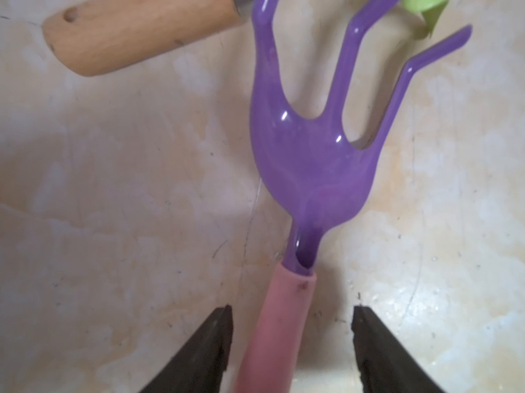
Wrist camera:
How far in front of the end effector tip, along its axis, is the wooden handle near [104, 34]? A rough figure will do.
About 5 cm.
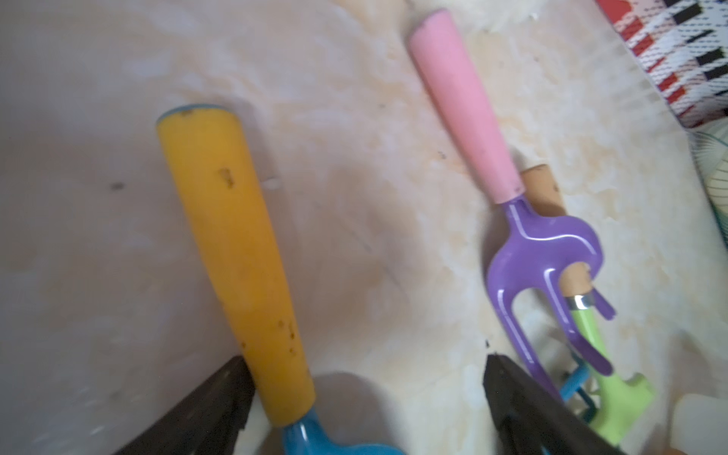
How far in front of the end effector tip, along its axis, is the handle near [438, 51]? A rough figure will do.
About 10 cm.
